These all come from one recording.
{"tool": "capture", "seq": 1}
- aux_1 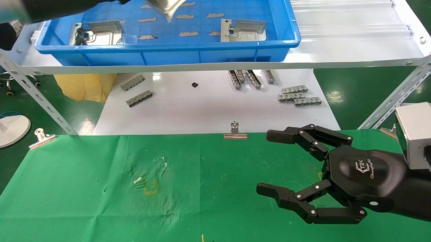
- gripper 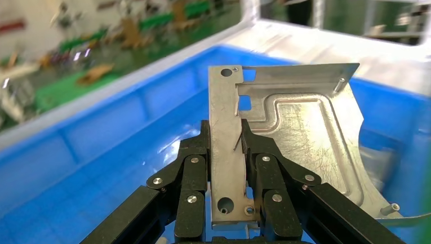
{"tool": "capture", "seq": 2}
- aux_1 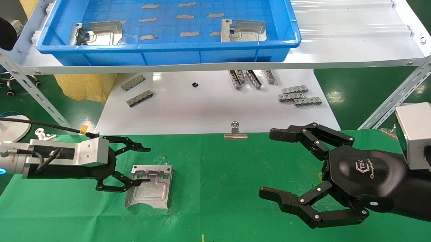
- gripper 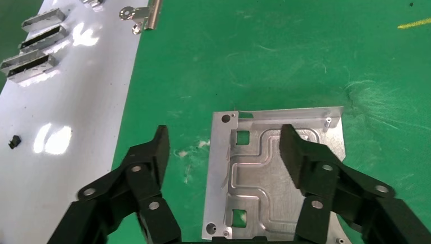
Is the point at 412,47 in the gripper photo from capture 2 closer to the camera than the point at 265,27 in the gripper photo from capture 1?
yes
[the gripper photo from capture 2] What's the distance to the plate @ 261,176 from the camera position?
roughly 0.216 m
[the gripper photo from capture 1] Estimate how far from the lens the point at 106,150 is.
roughly 0.398 m
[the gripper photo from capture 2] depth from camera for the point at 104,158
roughly 0.447 m
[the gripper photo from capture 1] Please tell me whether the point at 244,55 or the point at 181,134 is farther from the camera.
the point at 244,55
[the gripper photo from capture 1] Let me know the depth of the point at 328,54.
roughly 0.627 m
